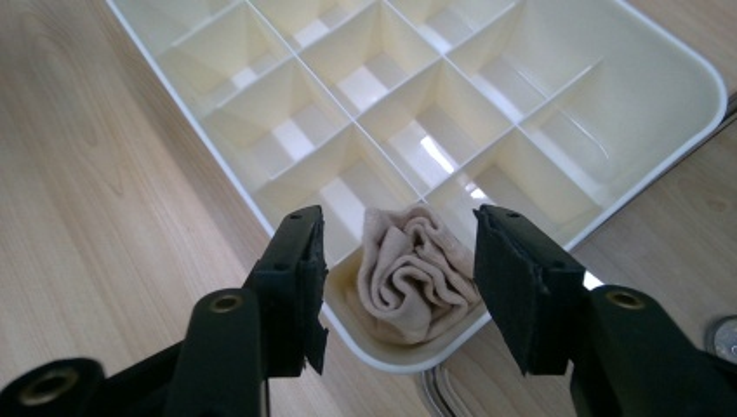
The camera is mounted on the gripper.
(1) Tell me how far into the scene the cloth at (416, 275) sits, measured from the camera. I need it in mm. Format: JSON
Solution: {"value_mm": 162}
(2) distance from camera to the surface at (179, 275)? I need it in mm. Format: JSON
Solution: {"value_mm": 241}
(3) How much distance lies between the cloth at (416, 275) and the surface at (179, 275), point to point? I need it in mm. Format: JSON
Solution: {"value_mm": 162}
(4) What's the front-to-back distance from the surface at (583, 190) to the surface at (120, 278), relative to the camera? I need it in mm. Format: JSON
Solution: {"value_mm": 59}
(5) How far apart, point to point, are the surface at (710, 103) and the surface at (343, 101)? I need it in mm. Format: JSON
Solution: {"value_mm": 196}
